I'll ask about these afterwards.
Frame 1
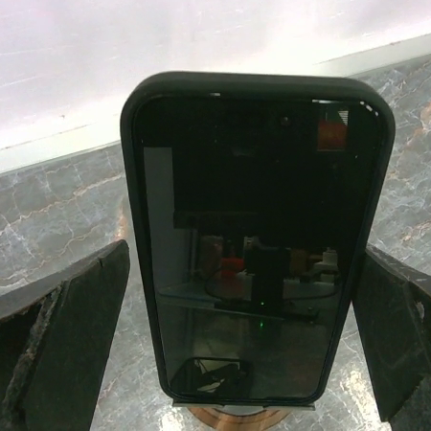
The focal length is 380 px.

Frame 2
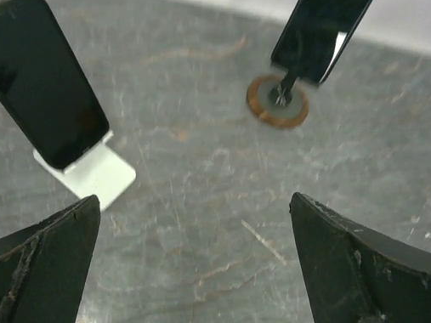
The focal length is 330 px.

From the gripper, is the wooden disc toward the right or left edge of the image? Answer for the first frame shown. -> right
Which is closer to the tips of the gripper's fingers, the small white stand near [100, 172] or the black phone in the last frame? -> the black phone
